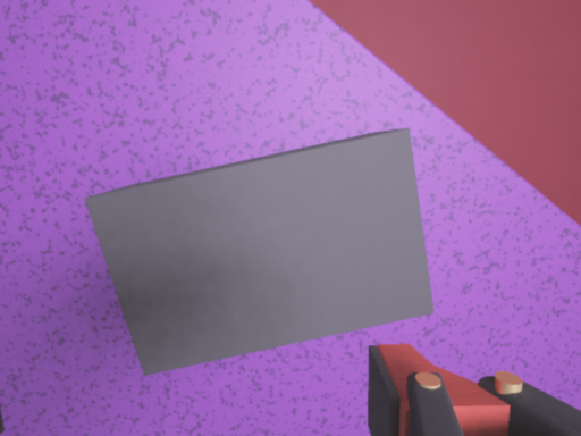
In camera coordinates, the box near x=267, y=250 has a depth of 278 millimetres.
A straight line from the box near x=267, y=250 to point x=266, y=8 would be 223 millimetres long.
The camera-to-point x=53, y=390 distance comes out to 395 millimetres.
